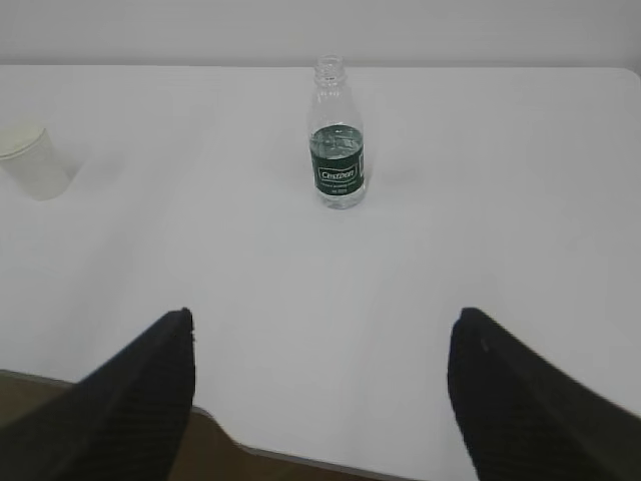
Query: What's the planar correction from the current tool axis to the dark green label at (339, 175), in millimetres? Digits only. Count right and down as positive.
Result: [30, 100]
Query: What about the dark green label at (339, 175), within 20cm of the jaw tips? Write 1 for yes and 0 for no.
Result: 0
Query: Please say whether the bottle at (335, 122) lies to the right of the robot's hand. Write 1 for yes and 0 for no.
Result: 1
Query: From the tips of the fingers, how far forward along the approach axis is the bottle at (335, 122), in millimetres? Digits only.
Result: 395
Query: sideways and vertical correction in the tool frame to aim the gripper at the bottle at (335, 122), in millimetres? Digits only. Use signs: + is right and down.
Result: [25, 41]
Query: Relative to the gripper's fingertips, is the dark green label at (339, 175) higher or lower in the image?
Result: higher
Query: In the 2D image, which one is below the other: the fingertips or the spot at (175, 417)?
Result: the spot at (175, 417)
